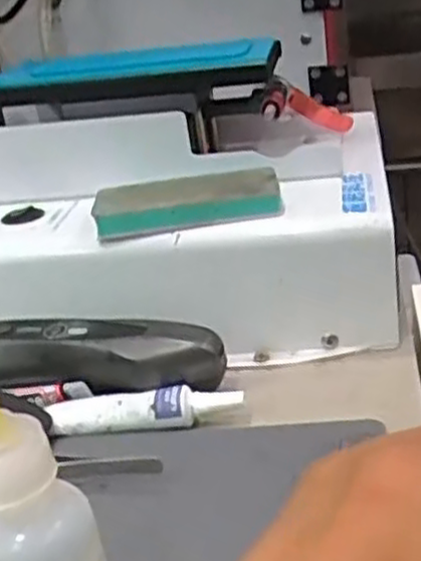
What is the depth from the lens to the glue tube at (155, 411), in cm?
35.1
